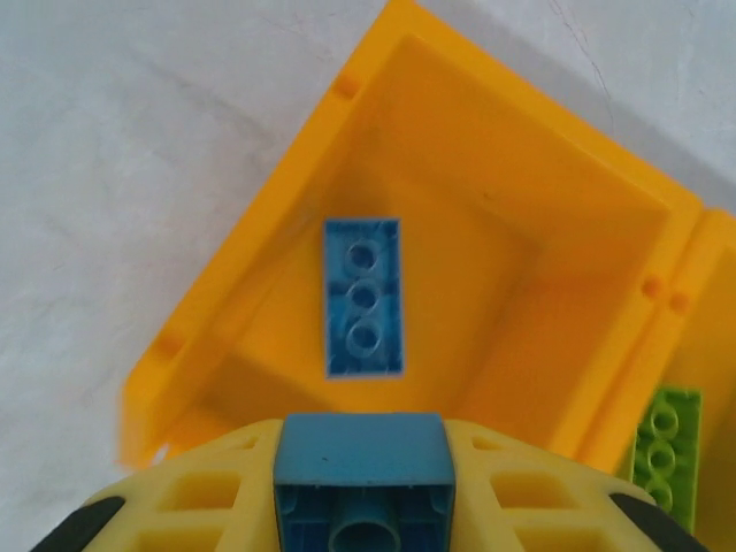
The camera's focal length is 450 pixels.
How far off is the spot at pixel (89, 355) from whoever took this picture? [inches] Just the number.
Answer:
7.5
What's the length of the vector from the spot at pixel (659, 390) to the spot at pixel (23, 462)? [inches] Just the number.
Answer:
10.7
Let me know the depth of the spot at pixel (659, 390). [inches] Just the number.
Answer:
7.6
Could you tell me how far apart the spot at pixel (242, 266) and the spot at pixel (482, 406) really are? [inches] Just the number.
Answer:
4.5
Measure the spot at pixel (247, 83) to the spot at pixel (89, 355), straight line. [inches] Just the number.
Answer:
5.5
Determine the additional camera distance of the spot at pixel (23, 462) over the spot at pixel (242, 266). [inches] Just the number.
Answer:
2.4
